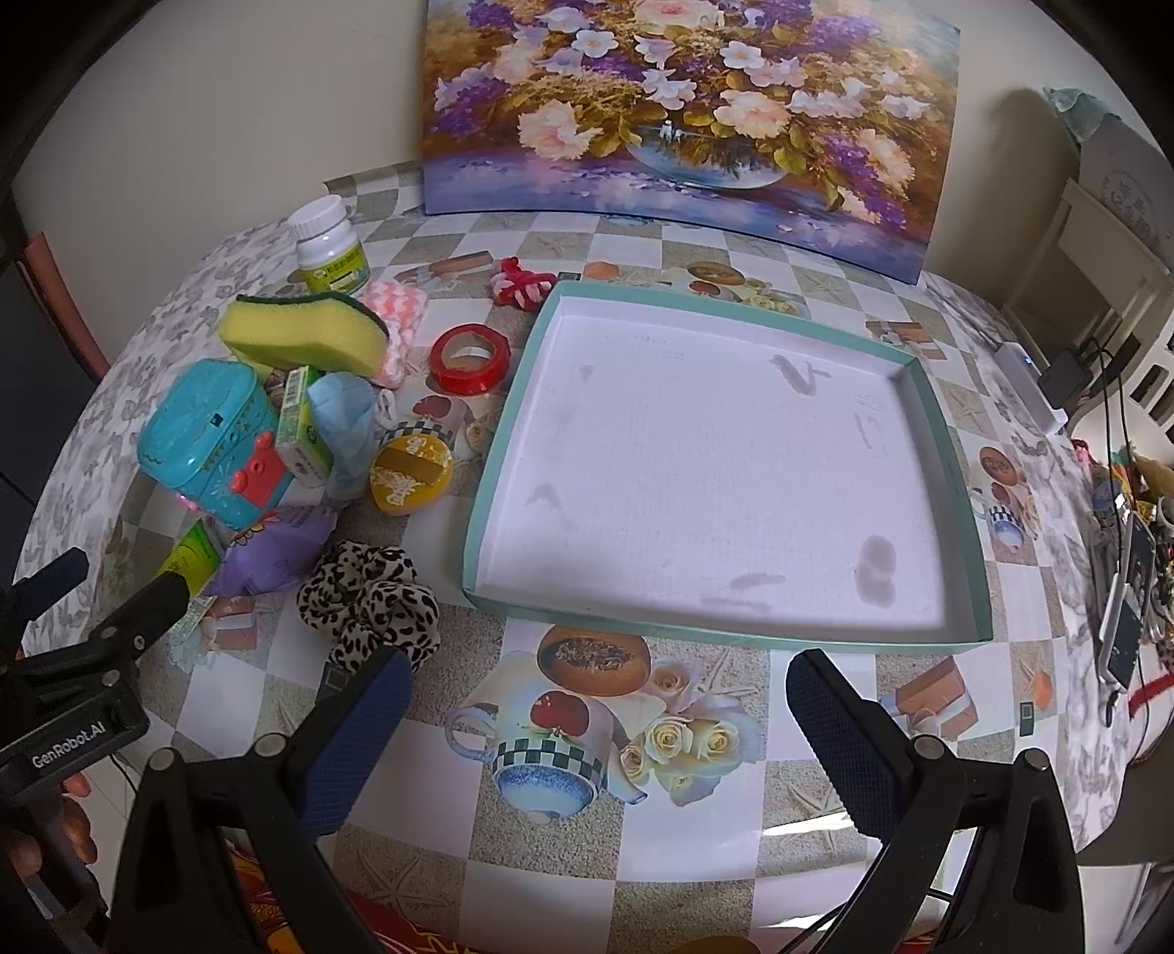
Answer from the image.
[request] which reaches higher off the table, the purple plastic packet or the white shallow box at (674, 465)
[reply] the purple plastic packet
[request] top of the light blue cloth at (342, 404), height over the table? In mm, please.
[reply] approx. 66 millimeters
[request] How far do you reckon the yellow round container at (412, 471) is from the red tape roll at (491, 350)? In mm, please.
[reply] approx. 118 millimeters
